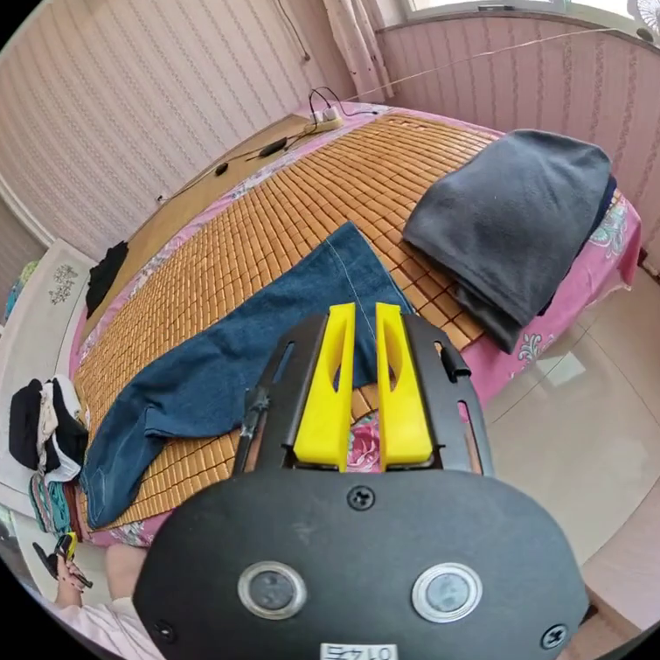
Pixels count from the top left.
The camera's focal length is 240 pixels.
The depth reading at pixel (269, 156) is 97 cm.
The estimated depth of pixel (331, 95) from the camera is 137 cm.
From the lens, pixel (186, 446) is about 41 cm away.
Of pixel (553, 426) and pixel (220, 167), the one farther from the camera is pixel (220, 167).
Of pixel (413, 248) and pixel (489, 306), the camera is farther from pixel (413, 248).
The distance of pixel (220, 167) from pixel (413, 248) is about 139 cm.
